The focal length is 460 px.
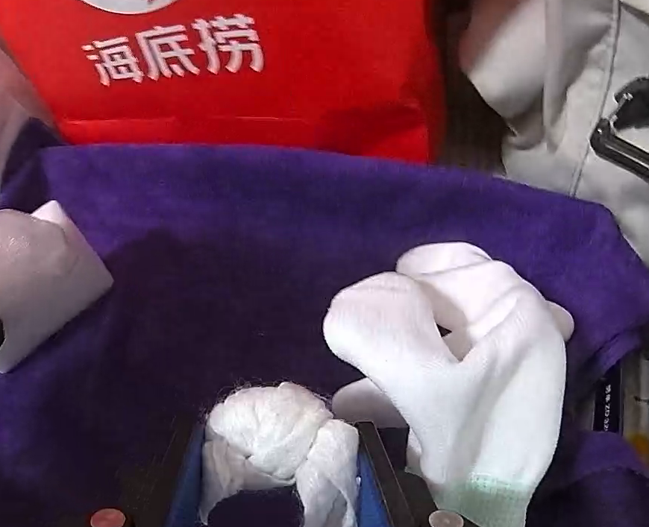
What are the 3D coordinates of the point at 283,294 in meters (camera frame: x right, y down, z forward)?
(-0.018, 0.014, 0.200)

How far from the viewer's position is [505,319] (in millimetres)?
107

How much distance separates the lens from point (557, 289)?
161 millimetres

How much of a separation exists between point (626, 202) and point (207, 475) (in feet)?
0.609

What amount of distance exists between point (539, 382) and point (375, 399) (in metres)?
0.049

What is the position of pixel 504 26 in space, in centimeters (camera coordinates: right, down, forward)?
(7.9, -10.4, 17.0)

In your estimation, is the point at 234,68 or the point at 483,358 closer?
the point at 483,358

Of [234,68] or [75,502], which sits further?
[234,68]

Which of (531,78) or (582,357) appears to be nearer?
(582,357)

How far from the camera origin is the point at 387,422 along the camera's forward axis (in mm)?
126

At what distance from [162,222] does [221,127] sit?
0.200 feet

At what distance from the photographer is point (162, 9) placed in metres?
0.166

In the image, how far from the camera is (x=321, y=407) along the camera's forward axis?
11.2 cm

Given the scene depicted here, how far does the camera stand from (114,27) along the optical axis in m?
0.177

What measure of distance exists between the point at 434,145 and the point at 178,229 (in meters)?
0.135

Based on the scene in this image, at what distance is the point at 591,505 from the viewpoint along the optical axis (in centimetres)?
10.8

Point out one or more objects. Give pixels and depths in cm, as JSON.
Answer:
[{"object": "knotted white cloth", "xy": [270, 444], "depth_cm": 10.2}]

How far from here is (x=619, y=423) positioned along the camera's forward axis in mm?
121
